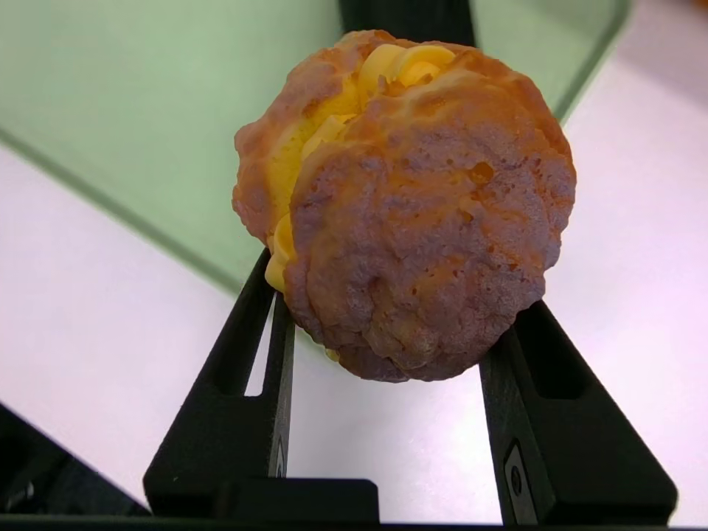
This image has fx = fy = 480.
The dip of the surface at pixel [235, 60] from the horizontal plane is 0 degrees.
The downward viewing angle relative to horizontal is 86 degrees.
